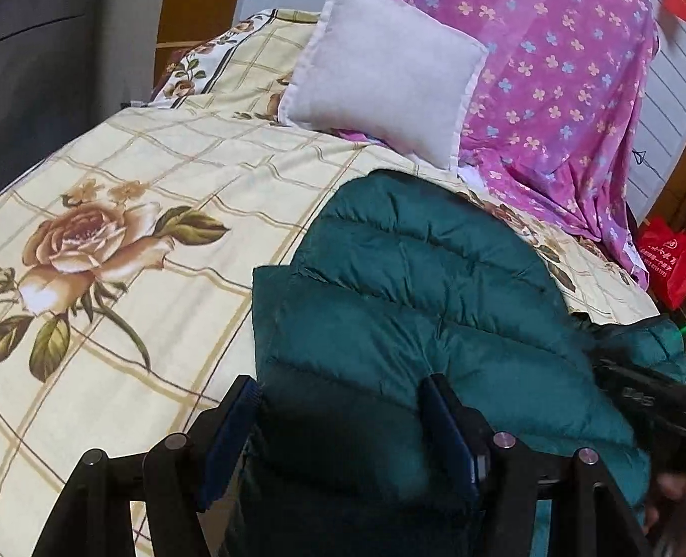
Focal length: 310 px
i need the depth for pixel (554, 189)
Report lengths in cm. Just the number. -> 73.0
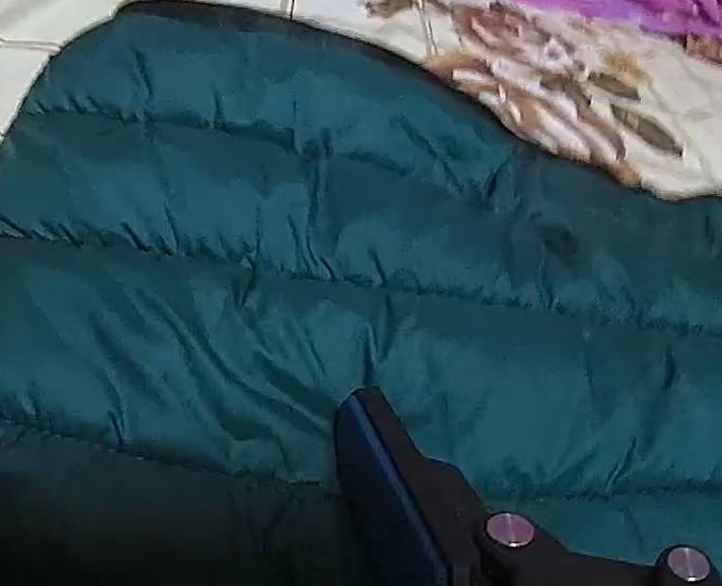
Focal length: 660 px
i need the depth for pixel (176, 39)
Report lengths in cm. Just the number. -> 16.9
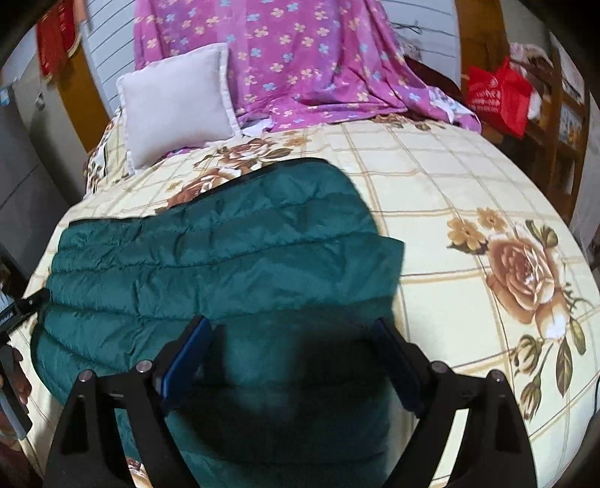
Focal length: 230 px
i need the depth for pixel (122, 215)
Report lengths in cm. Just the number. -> 42.0
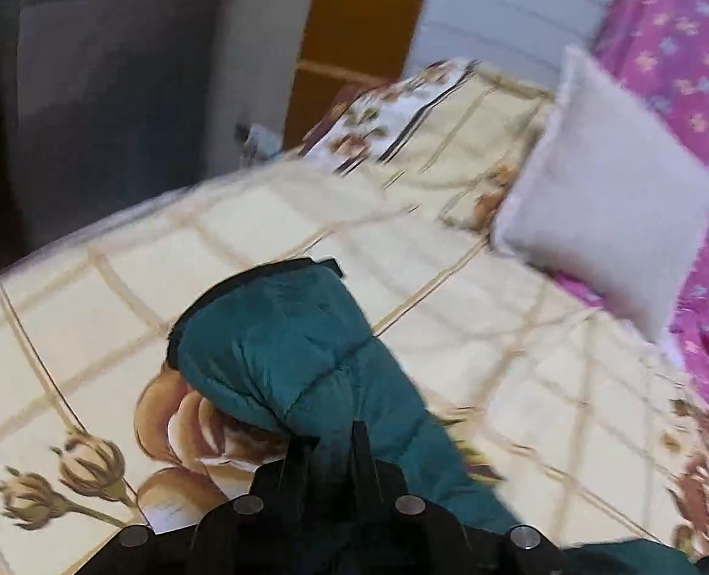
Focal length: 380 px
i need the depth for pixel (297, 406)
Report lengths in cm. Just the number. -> 11.4
